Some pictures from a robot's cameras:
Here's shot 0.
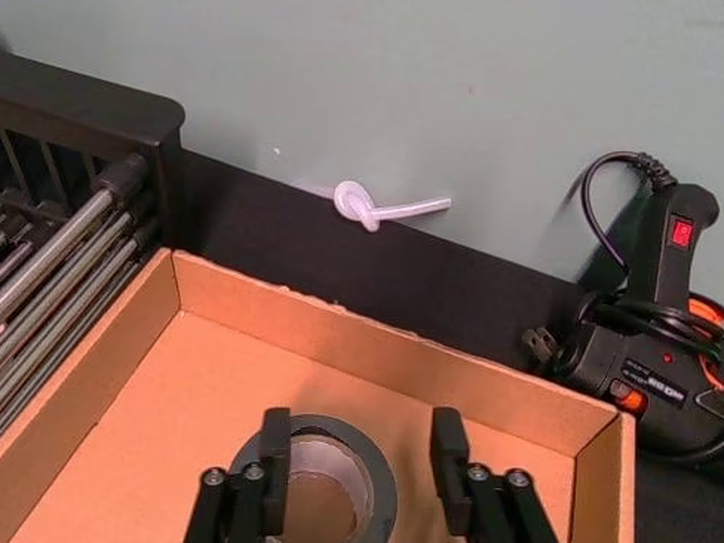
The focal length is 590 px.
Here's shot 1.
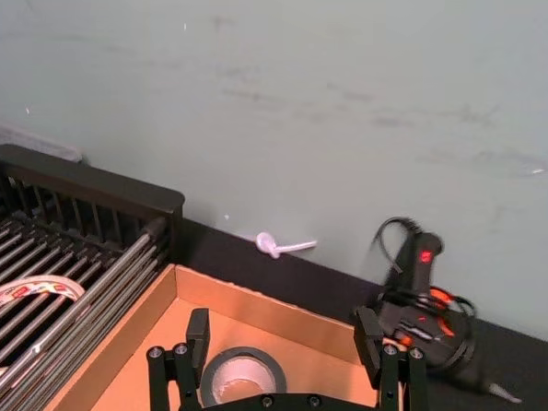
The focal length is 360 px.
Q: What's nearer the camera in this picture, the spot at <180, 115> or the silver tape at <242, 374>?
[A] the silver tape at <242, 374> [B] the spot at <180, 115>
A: A
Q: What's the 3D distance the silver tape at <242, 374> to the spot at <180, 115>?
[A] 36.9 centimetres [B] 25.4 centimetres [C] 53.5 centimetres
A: B
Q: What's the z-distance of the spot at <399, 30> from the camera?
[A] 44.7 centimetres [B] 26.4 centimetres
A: B
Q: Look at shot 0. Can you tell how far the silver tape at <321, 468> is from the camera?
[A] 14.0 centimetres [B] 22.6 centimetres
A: B
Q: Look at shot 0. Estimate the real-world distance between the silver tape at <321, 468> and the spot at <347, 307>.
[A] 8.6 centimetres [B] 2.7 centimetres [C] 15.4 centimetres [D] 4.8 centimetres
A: A
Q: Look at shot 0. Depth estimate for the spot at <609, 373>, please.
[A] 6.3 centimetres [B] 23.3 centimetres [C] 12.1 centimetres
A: B
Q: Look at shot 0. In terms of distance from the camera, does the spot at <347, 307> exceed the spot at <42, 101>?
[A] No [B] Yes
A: B
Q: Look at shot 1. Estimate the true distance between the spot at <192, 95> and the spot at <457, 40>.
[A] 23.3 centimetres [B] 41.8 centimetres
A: A
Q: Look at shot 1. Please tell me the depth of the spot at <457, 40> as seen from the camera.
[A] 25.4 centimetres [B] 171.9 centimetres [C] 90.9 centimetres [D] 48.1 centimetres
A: A
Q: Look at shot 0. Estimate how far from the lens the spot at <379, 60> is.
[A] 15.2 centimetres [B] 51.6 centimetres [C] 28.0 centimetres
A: C
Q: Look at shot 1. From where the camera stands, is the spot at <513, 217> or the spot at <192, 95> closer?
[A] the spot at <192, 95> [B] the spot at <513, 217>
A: B
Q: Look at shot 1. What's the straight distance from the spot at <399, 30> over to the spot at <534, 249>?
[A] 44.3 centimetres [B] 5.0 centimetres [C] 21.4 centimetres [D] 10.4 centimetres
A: C
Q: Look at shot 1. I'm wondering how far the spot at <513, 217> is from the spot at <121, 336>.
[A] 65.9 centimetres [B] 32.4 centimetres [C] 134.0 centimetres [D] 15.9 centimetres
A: B
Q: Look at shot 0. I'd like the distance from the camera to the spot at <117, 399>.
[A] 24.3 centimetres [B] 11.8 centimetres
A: A
